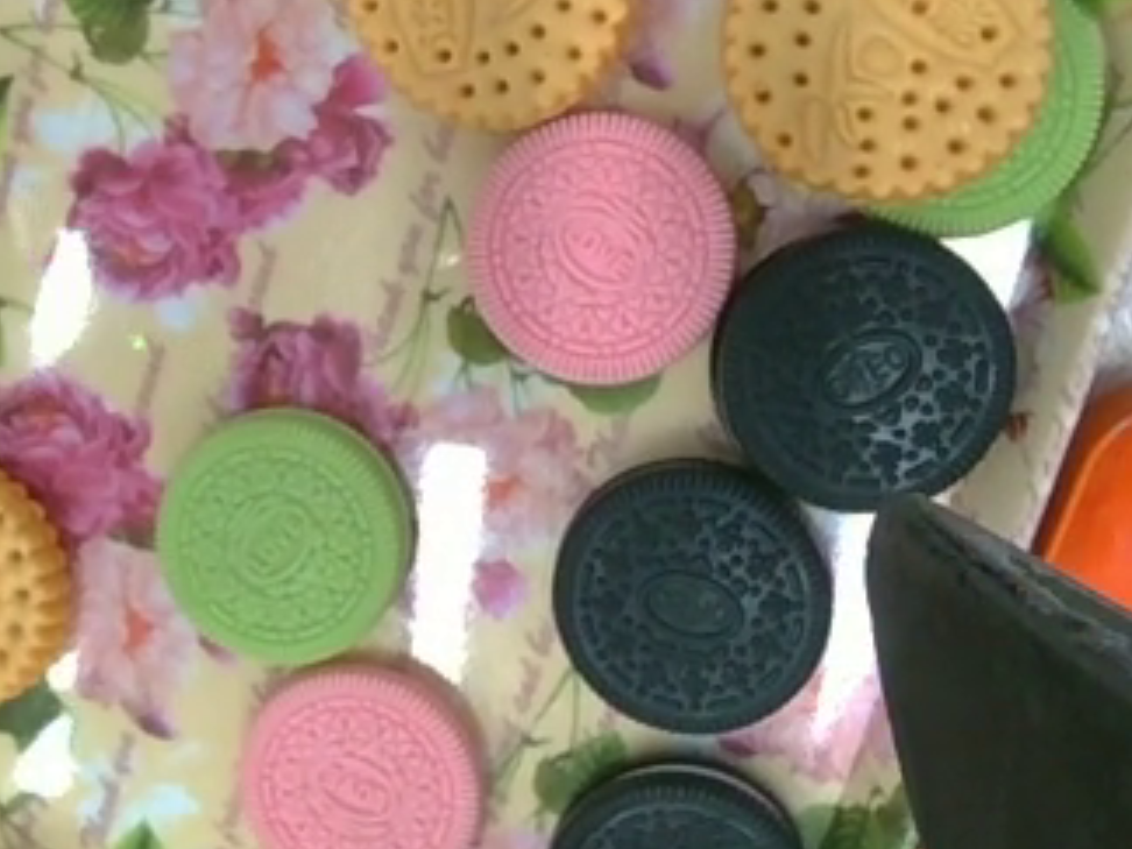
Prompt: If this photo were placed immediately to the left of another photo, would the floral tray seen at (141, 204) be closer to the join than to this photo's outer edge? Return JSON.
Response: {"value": "no"}

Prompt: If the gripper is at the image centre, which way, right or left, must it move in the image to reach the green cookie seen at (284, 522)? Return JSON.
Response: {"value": "left"}

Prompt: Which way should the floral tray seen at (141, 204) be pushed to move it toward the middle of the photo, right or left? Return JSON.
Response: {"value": "right"}

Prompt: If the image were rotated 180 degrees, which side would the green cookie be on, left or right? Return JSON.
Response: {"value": "right"}

